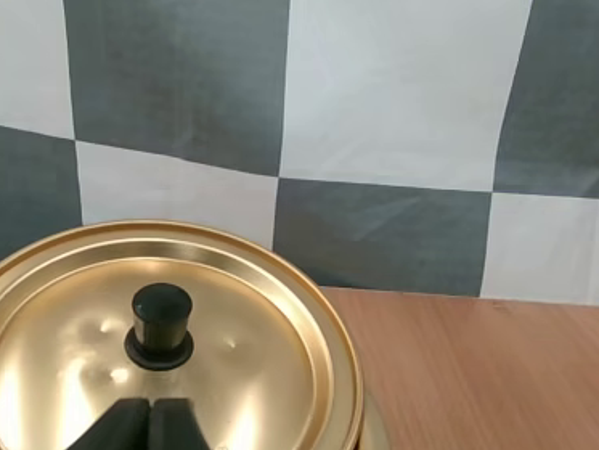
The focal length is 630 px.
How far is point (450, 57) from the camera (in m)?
0.420
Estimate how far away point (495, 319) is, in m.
0.437
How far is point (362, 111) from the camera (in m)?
0.432
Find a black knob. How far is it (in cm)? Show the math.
Position in the image: (158, 343)
Endpoints: (158, 283), (158, 370)
Span in the image = 370 − 283 = 87 px
Real span ≈ 3.3 cm
Distance = focal length × real span / span in the image = 630 × 3.3 / 87 = 23.9 cm
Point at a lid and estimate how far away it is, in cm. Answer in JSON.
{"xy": [105, 314], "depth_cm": 27.0}
